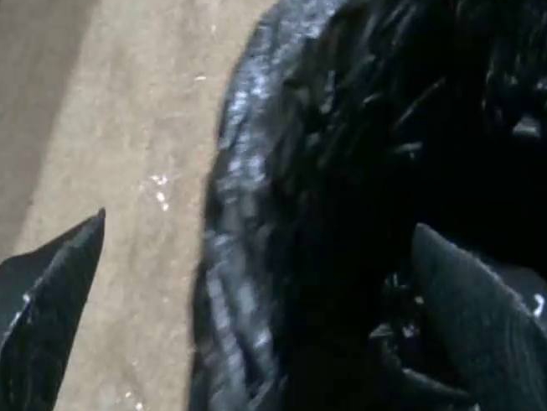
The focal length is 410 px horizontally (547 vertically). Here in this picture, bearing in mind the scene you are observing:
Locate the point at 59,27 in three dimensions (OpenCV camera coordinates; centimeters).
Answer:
(-30.2, -19.0, 55.6)

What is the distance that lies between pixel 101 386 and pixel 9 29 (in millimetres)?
419

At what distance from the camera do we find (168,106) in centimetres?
50.9

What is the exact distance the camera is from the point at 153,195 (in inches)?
18.45

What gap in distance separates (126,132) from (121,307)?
16.9 centimetres

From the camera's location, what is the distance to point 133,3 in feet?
1.863

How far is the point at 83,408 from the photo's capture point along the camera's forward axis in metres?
0.382

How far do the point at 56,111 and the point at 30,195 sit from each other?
9.3cm

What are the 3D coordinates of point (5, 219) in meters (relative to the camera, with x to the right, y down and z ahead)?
(-0.322, 0.012, 0.456)

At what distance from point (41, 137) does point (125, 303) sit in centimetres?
21.2

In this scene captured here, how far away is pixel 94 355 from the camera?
1.317ft

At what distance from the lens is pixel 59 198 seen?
0.467 metres

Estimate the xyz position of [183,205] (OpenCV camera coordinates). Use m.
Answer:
(-0.104, 0.000, 0.463)

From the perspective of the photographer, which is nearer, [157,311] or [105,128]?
[157,311]

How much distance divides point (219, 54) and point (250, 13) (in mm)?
63

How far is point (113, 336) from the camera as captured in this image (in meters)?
0.410

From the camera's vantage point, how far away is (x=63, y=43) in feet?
1.796

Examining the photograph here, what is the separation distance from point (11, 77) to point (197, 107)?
266mm

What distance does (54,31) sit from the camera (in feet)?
1.819

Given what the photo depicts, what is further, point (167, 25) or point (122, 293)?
point (167, 25)
